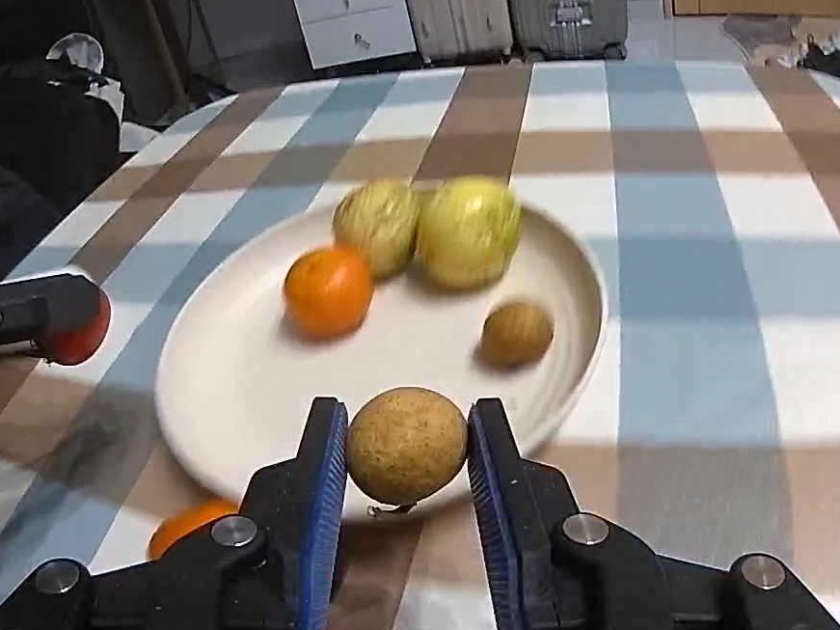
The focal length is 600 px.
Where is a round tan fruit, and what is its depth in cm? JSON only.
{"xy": [407, 443], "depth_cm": 11.3}
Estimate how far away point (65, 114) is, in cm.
74.1
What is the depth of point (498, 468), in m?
0.093
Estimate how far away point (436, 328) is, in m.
0.271
